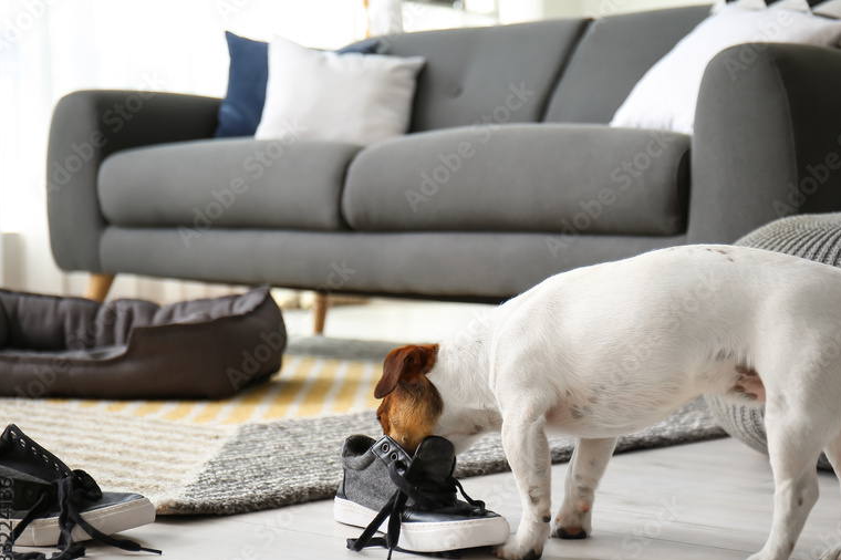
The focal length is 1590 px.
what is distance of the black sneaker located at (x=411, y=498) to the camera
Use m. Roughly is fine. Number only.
1.93
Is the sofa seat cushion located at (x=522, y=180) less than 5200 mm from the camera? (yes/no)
Yes
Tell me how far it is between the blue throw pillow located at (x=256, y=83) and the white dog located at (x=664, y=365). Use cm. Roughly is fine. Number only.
250
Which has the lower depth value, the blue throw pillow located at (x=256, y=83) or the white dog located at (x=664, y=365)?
white dog
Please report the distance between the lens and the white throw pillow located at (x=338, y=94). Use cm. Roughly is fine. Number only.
385
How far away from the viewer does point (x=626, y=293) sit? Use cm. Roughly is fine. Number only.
183
